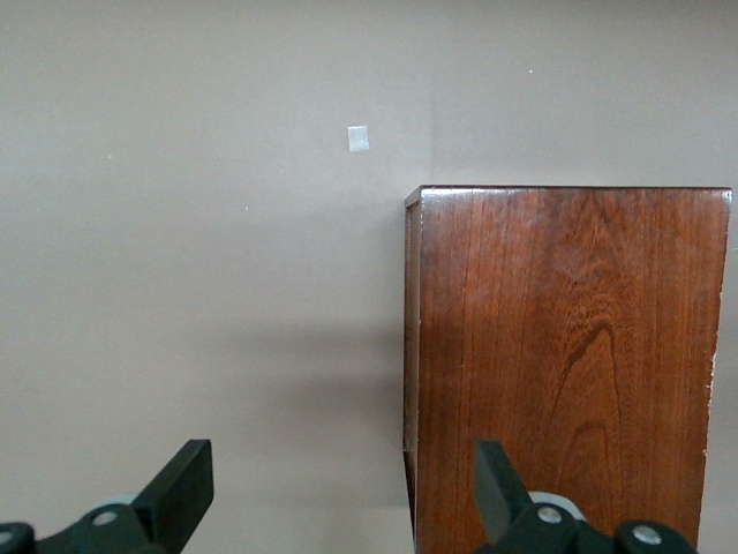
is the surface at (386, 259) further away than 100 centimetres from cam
no

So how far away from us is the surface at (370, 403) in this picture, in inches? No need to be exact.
24 inches

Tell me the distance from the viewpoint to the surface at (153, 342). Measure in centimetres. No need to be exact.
59 centimetres

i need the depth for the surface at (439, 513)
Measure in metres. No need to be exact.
0.40 metres

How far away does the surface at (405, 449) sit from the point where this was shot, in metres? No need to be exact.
0.58 metres

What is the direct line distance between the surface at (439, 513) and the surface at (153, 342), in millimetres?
420 millimetres

